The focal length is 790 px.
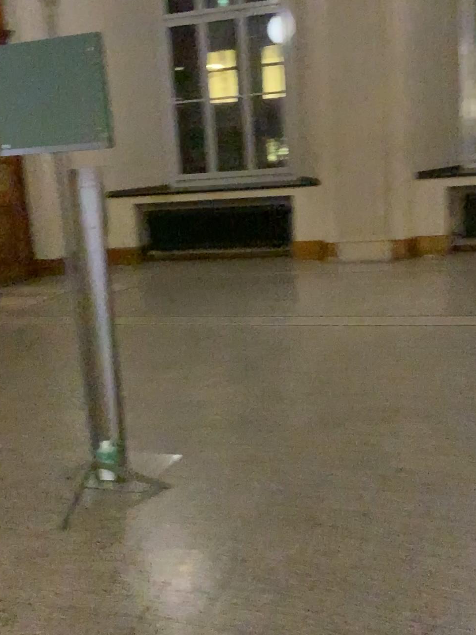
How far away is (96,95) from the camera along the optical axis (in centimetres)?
287

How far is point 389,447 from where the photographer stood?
357 centimetres

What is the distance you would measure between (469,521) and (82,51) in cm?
221

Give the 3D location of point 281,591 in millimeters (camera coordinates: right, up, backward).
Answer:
(136, -860, -2479)

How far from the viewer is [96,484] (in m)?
3.32

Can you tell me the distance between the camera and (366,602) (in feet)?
7.84

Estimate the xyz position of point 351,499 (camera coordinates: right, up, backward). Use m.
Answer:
(0.44, -0.71, -3.08)

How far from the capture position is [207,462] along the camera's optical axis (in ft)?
11.6

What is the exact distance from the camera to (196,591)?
251 cm

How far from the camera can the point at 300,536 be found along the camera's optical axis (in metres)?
2.82

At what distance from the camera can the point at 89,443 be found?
3.44 meters

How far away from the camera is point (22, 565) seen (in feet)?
8.92

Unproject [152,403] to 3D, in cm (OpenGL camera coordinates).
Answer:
(-48, -48, -442)
